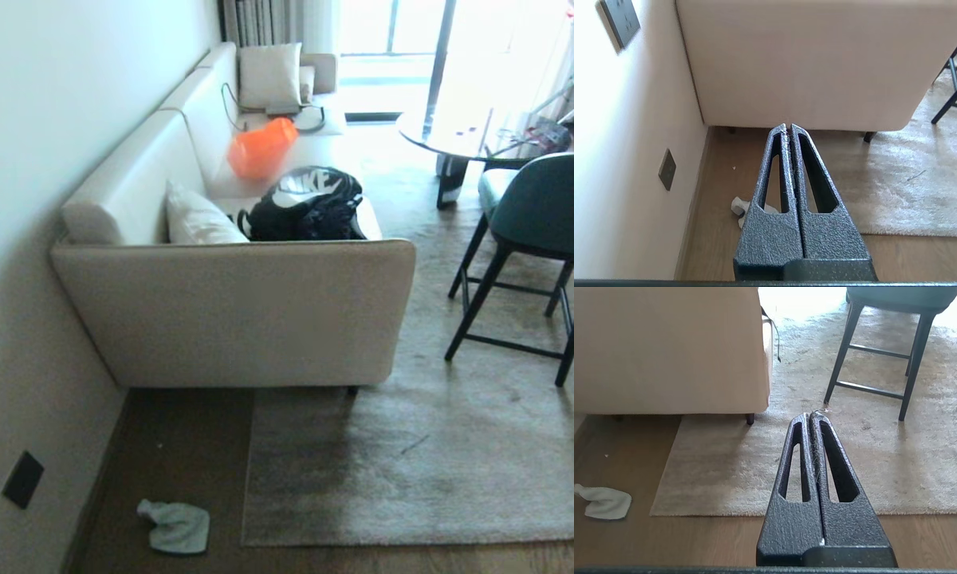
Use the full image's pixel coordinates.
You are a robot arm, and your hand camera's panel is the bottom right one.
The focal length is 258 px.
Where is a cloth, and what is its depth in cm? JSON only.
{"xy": [604, 502], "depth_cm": 94.5}
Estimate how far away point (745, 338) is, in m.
0.807
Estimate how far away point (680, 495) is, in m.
0.994
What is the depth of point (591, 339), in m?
0.803
